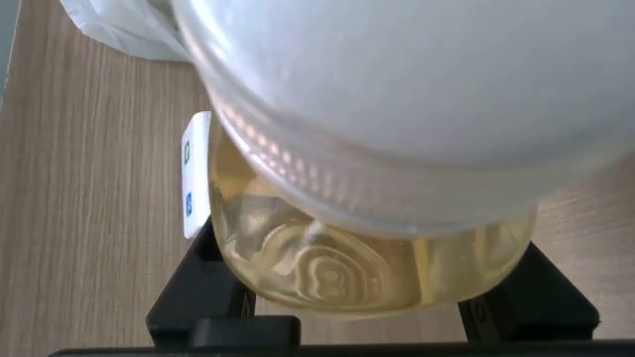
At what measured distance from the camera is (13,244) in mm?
217

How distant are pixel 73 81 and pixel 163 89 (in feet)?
0.228

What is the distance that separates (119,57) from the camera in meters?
0.297

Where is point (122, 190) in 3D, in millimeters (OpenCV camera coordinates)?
(-159, 11, 260)

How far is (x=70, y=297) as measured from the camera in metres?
0.222

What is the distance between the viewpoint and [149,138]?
0.935 ft

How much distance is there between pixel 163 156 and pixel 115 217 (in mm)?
65

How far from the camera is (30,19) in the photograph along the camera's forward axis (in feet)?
0.891

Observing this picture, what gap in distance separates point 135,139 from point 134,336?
0.158 metres

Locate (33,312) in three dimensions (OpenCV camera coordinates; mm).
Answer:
(-187, 90, 210)

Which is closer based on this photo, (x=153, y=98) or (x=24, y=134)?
(x=24, y=134)

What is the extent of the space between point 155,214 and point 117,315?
7.8cm

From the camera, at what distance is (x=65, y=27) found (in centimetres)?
28.3

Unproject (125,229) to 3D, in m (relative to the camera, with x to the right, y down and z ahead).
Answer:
(-0.151, 0.041, 0.252)

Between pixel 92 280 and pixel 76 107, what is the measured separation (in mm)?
142

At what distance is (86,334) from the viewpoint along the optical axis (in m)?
0.219

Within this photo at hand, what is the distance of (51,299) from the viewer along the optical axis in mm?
216

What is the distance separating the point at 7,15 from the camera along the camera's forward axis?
268 mm

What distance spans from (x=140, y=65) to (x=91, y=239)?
16.5 centimetres

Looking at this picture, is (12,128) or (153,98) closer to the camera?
(12,128)
